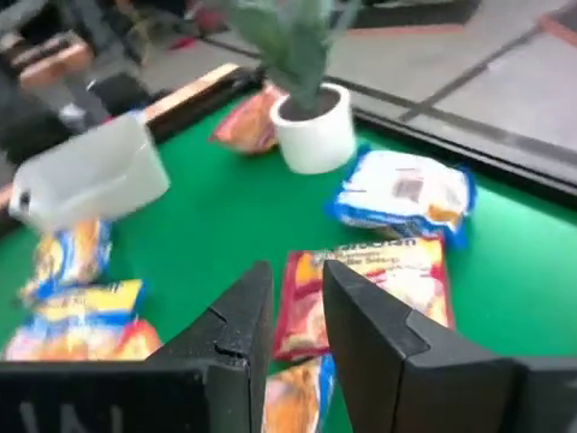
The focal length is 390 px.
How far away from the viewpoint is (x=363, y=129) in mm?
539

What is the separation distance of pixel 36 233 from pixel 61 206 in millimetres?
139

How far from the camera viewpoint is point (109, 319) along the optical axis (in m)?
0.376

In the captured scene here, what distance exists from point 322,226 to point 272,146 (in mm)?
173

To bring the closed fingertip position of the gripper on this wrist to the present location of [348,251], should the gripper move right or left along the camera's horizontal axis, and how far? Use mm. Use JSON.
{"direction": "right", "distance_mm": 47}

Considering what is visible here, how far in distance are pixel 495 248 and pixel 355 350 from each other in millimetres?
320

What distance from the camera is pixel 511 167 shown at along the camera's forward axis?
0.399 m

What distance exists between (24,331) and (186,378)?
17.20 inches

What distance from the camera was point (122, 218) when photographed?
1.786 ft

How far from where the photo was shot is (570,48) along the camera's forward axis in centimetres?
213.3

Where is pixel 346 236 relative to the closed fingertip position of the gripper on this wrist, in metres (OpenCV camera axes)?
(0.054, 0.002, 0.303)

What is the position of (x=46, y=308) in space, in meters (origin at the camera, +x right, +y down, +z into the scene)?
(-0.248, 0.094, 0.391)

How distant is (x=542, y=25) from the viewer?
2.390 meters

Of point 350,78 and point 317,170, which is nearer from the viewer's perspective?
point 317,170

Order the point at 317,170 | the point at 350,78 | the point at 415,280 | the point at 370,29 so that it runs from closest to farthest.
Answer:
the point at 415,280 → the point at 317,170 → the point at 350,78 → the point at 370,29

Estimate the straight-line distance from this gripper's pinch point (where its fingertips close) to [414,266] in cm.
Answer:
22.1

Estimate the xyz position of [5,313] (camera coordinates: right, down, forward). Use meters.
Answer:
(-0.346, 0.118, 0.463)

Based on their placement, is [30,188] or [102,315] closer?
[102,315]

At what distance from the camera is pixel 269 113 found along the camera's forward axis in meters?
0.481

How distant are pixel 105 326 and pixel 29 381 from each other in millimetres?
378

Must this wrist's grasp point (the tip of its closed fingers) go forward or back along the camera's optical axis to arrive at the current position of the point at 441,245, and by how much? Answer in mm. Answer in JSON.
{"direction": "forward", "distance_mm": 229}

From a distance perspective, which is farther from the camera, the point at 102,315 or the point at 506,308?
the point at 102,315

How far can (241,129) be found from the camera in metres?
0.512

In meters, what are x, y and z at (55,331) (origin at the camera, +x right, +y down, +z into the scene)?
(-0.222, 0.110, 0.366)

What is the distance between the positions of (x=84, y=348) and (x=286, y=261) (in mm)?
203

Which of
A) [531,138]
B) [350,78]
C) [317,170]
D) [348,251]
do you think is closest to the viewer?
[348,251]

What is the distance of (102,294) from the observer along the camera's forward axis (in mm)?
401
